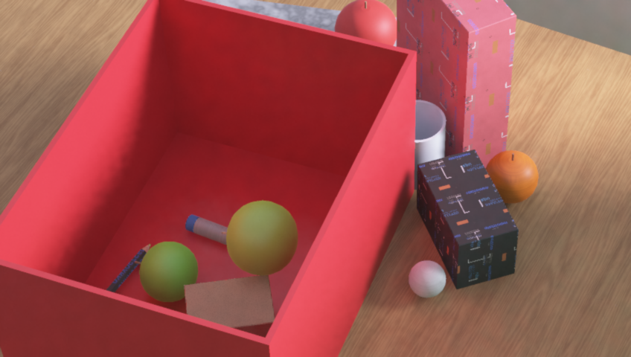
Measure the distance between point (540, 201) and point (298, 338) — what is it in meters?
0.425

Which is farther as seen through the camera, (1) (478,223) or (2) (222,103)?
(2) (222,103)

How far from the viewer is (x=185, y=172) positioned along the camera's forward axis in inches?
72.33

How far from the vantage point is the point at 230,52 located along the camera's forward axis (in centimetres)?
174.5

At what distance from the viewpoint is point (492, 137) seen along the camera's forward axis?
1.793 m

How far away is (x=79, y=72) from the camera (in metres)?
1.962

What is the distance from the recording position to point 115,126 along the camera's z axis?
5.588 feet

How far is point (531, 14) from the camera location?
2.217 m

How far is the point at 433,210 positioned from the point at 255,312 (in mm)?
248

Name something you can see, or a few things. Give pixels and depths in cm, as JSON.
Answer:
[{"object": "box", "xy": [466, 219], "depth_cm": 168.2}]

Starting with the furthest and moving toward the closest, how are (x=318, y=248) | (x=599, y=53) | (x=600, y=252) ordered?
(x=599, y=53) → (x=600, y=252) → (x=318, y=248)

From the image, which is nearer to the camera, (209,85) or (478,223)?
(478,223)

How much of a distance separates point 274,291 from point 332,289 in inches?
6.36

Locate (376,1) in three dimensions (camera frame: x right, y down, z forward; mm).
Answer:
(74, -215, 1930)

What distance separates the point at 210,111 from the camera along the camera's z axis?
1830mm

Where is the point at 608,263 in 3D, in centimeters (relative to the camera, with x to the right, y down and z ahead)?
(32.0, 9.3, 173.0)

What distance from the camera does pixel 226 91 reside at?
1794 mm

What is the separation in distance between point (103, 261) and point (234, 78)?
0.819 feet
